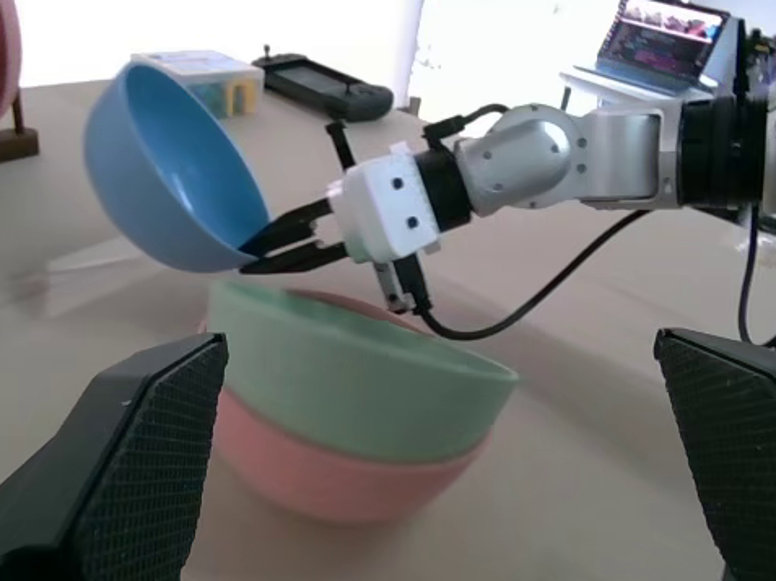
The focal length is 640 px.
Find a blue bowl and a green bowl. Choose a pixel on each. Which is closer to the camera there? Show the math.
Blue bowl: pixel (158, 205), depth ≈ 32.5 cm
Green bowl: pixel (368, 388), depth ≈ 22.4 cm
Depths: 22.4 < 32.5
Closer to the camera: green bowl
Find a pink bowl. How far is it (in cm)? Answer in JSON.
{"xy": [318, 482], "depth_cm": 24.1}
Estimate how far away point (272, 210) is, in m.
0.533
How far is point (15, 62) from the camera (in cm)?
48.2
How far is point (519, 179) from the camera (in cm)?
34.5
